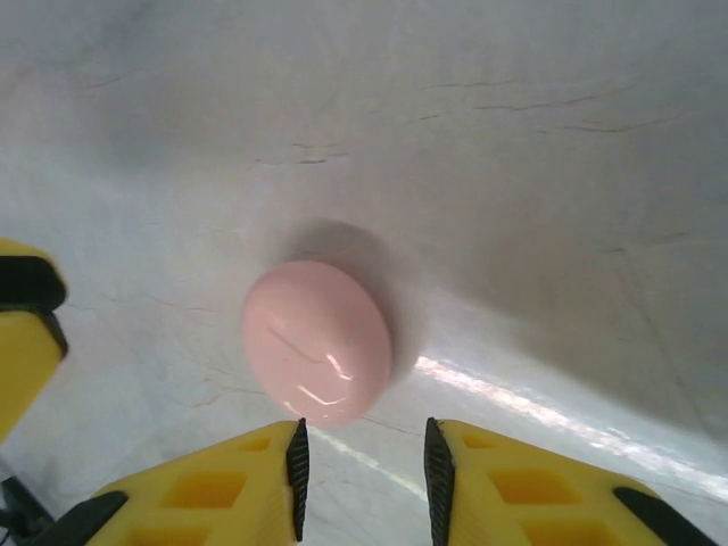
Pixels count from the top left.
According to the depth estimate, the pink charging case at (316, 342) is 118 mm from the camera.
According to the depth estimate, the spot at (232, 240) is 156 mm from the camera.
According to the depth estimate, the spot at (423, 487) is 135 mm from the camera.
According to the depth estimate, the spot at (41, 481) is 374 mm from the camera.
